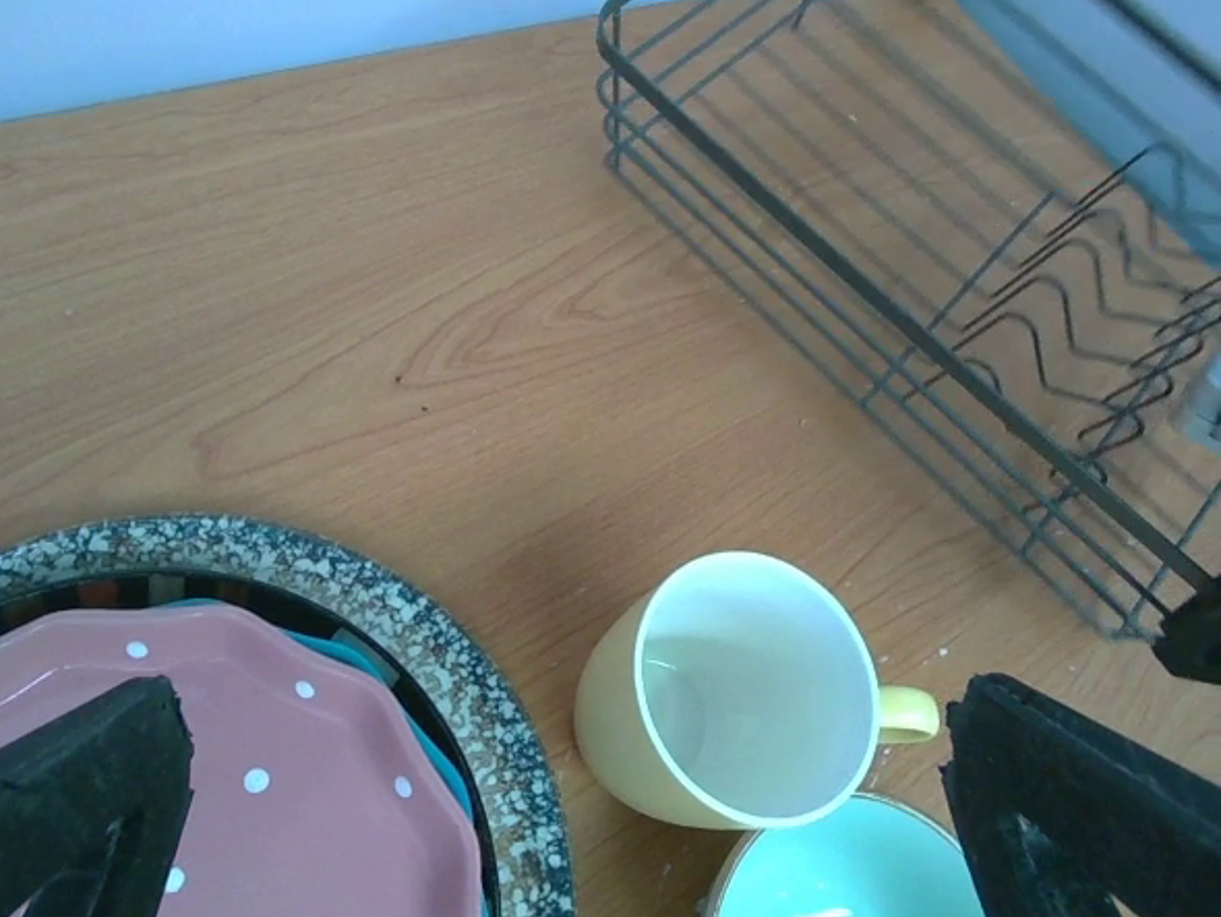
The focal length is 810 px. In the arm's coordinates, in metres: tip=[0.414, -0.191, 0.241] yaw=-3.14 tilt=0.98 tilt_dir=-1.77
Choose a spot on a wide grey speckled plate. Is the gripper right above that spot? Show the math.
Wide grey speckled plate: at (307, 564)
Spot straight below the gripper: (397, 824)
Error right in the picture ≈ -0.039 m
Error up in the picture ≈ 0.090 m
Picture right, in the arm's axes = (cos(yaw), sin(yaw)) = (cos(-3.14), sin(-3.14)) = (-1.000, -0.002)
Picture up, in the arm's axes = (-sin(yaw), cos(yaw)) = (0.002, -1.000)
Move = error right × picture right + error up × picture up = -0.039 × (-1.000, -0.002) + 0.090 × (0.002, -1.000) = (0.039, -0.090) m
New position = tip + move = (0.414, -0.191) + (0.039, -0.090) = (0.453, -0.281) m
Distance to move = √(0.039² + (-0.090)²) = 0.098 m
Lined up (within 0.02 m)? 0.098 ≥ 0.02, so no
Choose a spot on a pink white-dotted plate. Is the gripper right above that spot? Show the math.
Pink white-dotted plate: at (325, 820)
Spot straight below the gripper: (397, 824)
Error right in the picture ≈ -0.021 m
Error up in the picture ≈ 0.001 m
Picture right, in the arm's axes = (cos(yaw), sin(yaw)) = (cos(-3.14), sin(-3.14)) = (-1.000, -0.002)
Picture up, in the arm's axes = (-sin(yaw), cos(yaw)) = (0.002, -1.000)
Move = error right × picture right + error up × picture up = -0.021 × (-1.000, -0.002) + 0.001 × (0.002, -1.000) = (0.021, -0.001) m
New position = tip + move = (0.414, -0.191) + (0.021, -0.001) = (0.435, -0.192) m
Distance to move = √(0.021² + (-0.001)²) = 0.021 m
Lined up (within 0.02 m)? 0.021 ≥ 0.02, so no
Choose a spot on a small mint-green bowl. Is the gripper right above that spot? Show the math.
Small mint-green bowl: at (874, 864)
Spot straight below the gripper: (397, 824)
Error right in the picture ≈ 0.172 m
Error up in the picture ≈ -0.008 m
Picture right, in the arm's axes = (cos(yaw), sin(yaw)) = (cos(-3.14), sin(-3.14)) = (-1.000, -0.002)
Picture up, in the arm's axes = (-sin(yaw), cos(yaw)) = (0.002, -1.000)
Move = error right × picture right + error up × picture up = 0.172 × (-1.000, -0.002) + (-0.008) × (0.002, -1.000) = (-0.172, 0.008) m
New position = tip + move = (0.414, -0.191) + (-0.172, 0.008) = (0.242, -0.183) m
Distance to move = √((-0.172)² + 0.008²) = 0.172 m
Lined up (within 0.02 m)? 0.172 ≥ 0.02, so no
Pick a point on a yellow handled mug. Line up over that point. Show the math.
Yellow handled mug: at (735, 708)
Spot straight below the gripper: (397, 824)
Error right in the picture ≈ 0.128 m
Error up in the picture ≈ 0.045 m
Picture right, in the arm's axes = (cos(yaw), sin(yaw)) = (cos(-3.14), sin(-3.14)) = (-1.000, -0.002)
Picture up, in the arm's axes = (-sin(yaw), cos(yaw)) = (0.002, -1.000)
Move = error right × picture right + error up × picture up = 0.128 × (-1.000, -0.002) + 0.045 × (0.002, -1.000) = (-0.128, -0.045) m
New position = tip + move = (0.414, -0.191) + (-0.128, -0.045) = (0.286, -0.236) m
Distance to move = √((-0.128)² + (-0.045)²) = 0.136 m
Lined up before moving (within 0.02 m)? 0.136 ≥ 0.02, so no
